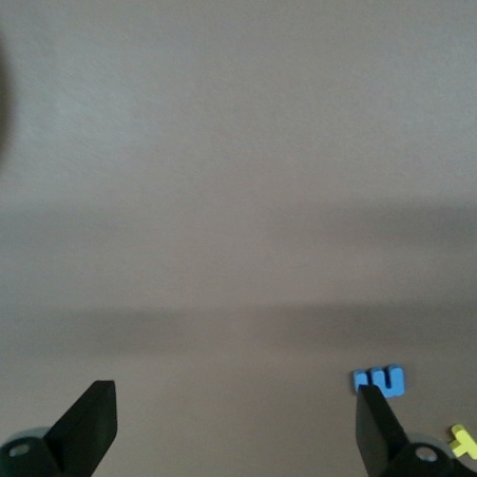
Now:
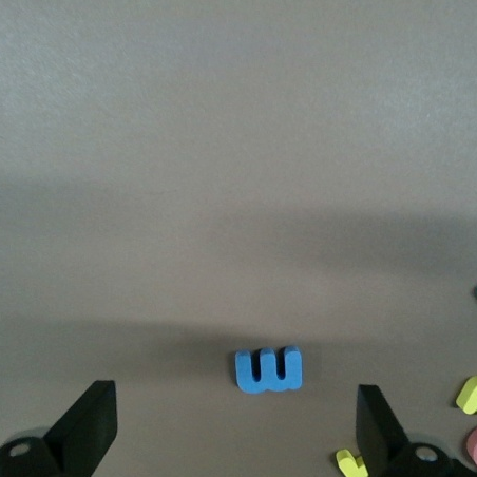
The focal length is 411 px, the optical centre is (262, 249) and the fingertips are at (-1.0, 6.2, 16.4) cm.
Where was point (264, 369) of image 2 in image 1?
[375, 382]
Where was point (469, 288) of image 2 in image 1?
out of view
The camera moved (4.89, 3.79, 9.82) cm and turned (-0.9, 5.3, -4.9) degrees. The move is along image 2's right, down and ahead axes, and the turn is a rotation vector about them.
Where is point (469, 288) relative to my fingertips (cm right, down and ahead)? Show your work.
Same point in image 1: out of view, so can't triangulate
Depth ~ 23.3 cm
Right of the camera = (x - centre x) * depth / focal length = (469 - 262) * 23.3 / 411 = 11.7 cm
Down from the camera = (y - centre y) * depth / focal length = (288 - 249) * 23.3 / 411 = 2.2 cm
Offset = (right, down, depth) - fingertips = (11.7, 2.2, 23.3) - (-1.0, 6.2, 16.4) = (12.7, -4.0, 6.9) cm
Would closing now pinch that exact spot? no
